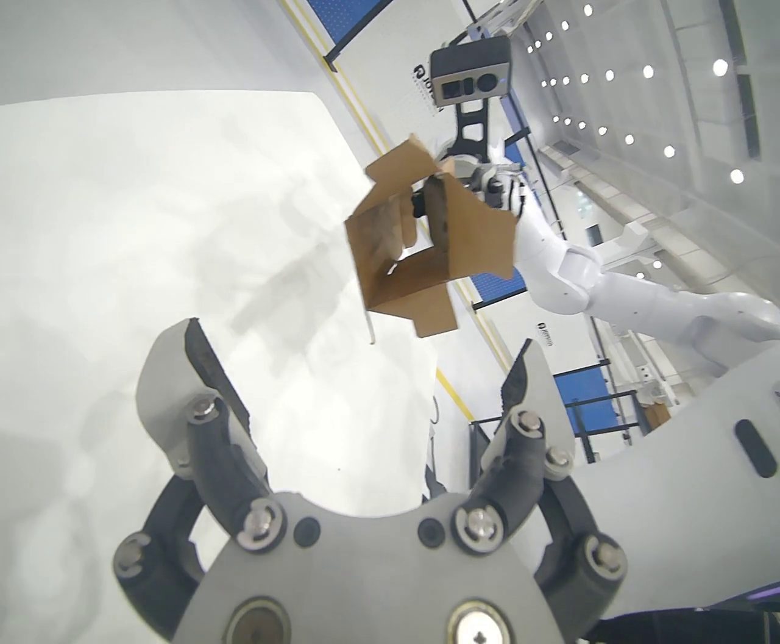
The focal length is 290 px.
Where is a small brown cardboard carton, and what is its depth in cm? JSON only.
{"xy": [472, 235], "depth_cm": 18.6}
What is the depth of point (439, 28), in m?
2.150
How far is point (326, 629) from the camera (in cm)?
4.4
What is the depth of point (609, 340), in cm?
392.7
